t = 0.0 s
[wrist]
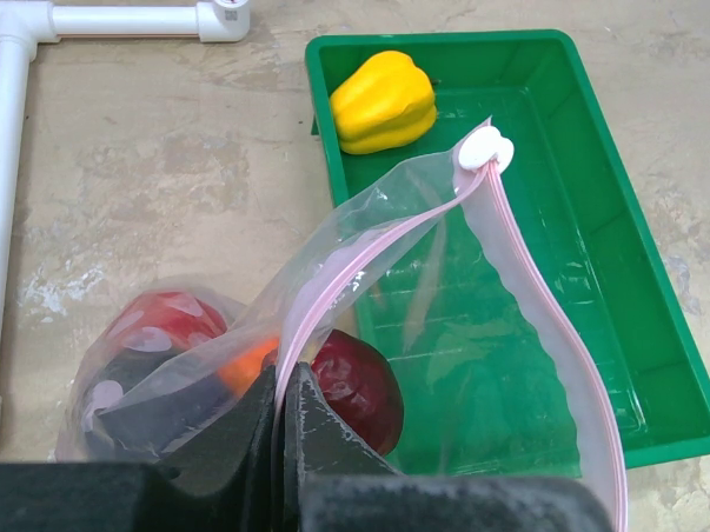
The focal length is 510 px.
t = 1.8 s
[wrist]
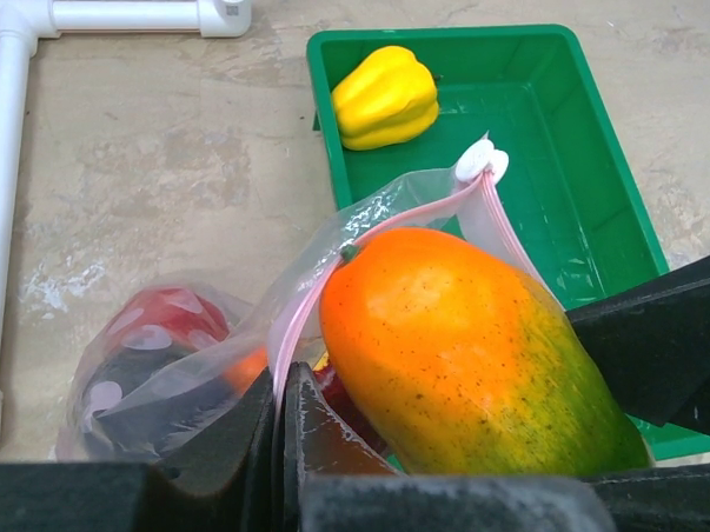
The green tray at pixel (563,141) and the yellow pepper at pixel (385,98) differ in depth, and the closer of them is the yellow pepper.
